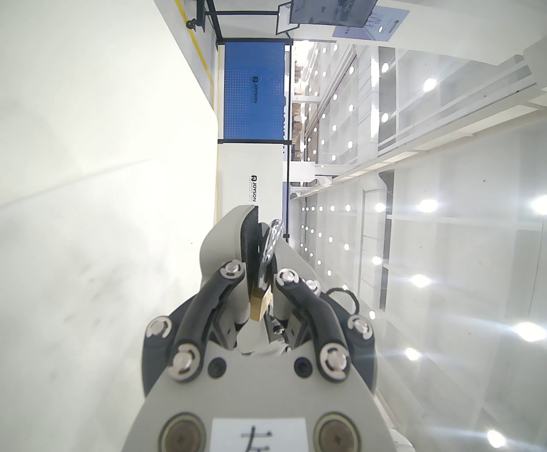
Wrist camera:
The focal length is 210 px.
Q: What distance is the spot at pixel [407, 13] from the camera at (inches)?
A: 89 inches
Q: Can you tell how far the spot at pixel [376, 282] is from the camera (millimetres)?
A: 5615 millimetres
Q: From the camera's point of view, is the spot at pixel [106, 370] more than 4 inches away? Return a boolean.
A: true
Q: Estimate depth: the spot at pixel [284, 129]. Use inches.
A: 120 inches
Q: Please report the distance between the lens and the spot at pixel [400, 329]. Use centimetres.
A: 495 centimetres
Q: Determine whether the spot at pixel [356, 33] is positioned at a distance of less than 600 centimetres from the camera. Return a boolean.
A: true
